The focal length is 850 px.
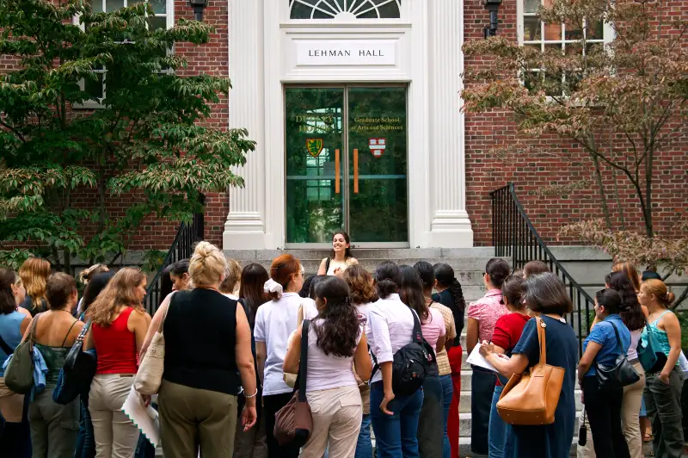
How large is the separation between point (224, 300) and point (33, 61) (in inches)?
270

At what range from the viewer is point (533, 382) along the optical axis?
4848mm

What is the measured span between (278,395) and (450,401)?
4.99 feet

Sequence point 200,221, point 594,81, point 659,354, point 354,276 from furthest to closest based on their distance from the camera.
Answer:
1. point 200,221
2. point 594,81
3. point 659,354
4. point 354,276

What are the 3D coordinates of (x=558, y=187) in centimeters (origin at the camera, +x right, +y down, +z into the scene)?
(304, -59, 1198)

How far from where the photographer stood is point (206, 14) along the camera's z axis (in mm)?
12672

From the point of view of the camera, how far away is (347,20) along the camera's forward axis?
509 inches

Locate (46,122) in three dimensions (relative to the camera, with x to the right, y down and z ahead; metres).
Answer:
(-3.97, -1.42, 11.31)

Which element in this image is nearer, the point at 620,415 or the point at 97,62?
the point at 620,415

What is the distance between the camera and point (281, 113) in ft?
42.2

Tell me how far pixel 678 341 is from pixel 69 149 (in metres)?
7.53

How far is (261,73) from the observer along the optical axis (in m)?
12.7

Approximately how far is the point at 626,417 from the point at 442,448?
154 centimetres

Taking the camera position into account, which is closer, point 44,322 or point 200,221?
point 44,322

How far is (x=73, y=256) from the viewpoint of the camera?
11.1 m

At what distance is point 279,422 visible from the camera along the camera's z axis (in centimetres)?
518

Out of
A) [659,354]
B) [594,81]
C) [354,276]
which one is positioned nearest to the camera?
[354,276]

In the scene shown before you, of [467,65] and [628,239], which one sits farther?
[467,65]

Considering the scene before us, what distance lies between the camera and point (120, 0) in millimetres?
12930

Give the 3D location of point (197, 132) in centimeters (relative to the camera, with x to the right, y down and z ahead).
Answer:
(-183, -121, 1055)

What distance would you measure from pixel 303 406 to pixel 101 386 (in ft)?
5.06

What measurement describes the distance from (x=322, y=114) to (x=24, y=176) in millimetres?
4826

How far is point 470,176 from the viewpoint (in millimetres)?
12664
